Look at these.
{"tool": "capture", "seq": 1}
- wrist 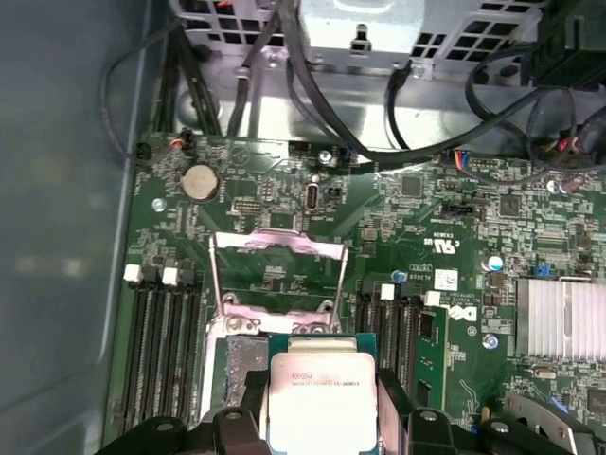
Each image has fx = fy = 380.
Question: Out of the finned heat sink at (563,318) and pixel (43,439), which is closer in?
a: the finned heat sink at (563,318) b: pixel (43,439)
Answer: b

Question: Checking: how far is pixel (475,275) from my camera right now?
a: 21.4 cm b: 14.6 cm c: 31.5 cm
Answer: a

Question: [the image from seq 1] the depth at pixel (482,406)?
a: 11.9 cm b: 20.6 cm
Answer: b

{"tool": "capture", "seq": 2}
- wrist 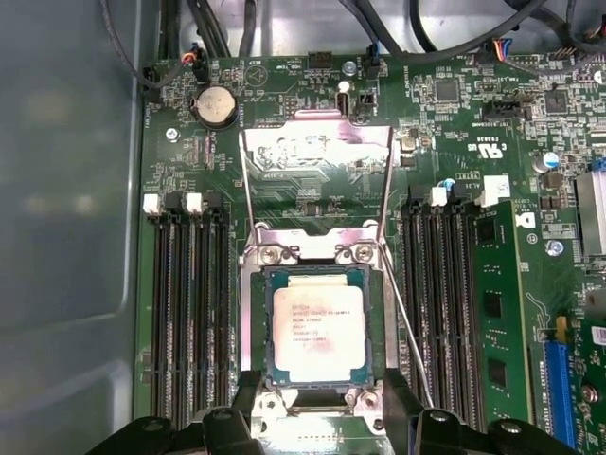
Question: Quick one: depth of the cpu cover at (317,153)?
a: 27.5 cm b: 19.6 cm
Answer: b

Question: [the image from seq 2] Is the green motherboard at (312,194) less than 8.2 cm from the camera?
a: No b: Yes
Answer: a

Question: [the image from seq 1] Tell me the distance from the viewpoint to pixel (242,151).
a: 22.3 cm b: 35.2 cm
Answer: a

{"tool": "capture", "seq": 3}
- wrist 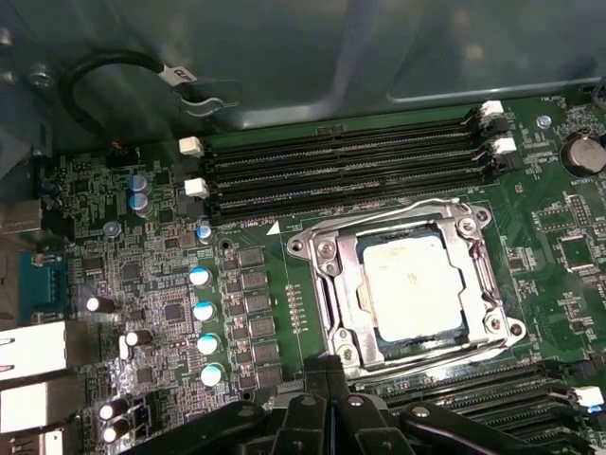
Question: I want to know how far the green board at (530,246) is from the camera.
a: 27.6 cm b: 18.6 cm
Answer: b

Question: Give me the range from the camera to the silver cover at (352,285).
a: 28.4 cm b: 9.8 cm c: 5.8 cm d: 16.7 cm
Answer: d

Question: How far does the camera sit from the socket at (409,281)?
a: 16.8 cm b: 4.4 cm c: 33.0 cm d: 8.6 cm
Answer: a

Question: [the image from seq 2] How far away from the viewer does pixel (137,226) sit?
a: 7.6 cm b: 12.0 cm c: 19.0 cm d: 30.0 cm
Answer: c

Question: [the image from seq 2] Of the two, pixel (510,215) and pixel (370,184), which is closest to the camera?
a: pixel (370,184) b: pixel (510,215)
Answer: b

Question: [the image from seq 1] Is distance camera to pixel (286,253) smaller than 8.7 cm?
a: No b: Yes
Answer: a

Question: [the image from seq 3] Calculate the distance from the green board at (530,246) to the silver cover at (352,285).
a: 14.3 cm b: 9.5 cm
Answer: b

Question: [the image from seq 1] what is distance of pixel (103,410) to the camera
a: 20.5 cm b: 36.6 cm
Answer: a

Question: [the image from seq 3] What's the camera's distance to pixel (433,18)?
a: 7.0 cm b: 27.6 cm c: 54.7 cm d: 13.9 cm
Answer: d

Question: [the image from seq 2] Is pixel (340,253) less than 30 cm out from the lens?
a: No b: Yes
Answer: b

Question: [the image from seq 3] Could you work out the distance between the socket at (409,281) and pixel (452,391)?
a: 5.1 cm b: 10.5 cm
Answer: a

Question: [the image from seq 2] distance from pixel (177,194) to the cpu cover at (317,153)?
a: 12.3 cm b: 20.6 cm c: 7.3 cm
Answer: c

